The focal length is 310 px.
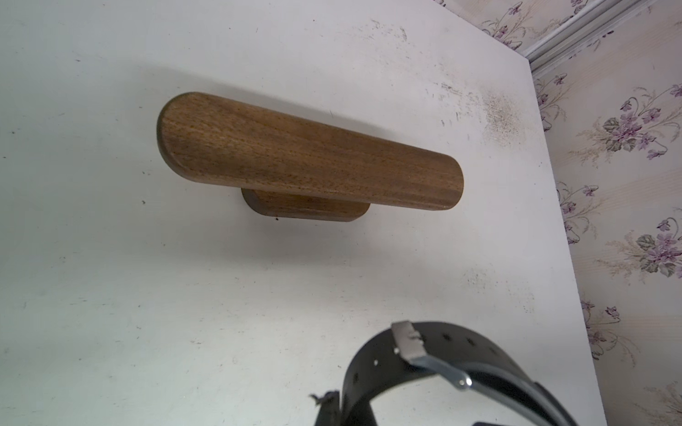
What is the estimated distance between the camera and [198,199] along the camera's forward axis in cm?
25.5

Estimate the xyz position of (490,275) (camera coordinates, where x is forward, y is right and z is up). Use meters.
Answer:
(0.417, 0.206, -0.082)

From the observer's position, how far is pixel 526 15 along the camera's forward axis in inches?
24.04

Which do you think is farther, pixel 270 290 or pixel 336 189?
pixel 270 290

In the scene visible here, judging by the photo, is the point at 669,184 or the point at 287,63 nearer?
the point at 287,63

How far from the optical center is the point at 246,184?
201mm

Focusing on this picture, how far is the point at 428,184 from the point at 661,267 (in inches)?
20.47

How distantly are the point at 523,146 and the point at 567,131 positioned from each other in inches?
6.83

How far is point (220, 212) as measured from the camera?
261 millimetres

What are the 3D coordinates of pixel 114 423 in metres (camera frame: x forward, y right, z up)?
(0.193, -0.145, -0.127)

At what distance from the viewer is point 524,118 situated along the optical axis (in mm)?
583

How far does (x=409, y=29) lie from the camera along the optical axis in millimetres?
465

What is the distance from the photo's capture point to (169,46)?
0.912 ft

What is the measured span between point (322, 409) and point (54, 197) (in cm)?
23.4

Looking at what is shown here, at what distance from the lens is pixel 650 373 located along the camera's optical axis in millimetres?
493

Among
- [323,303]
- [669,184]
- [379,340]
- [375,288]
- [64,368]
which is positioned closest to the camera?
[379,340]

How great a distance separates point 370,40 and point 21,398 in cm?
45.1

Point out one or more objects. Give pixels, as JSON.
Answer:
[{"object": "black watch", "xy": [435, 343]}]
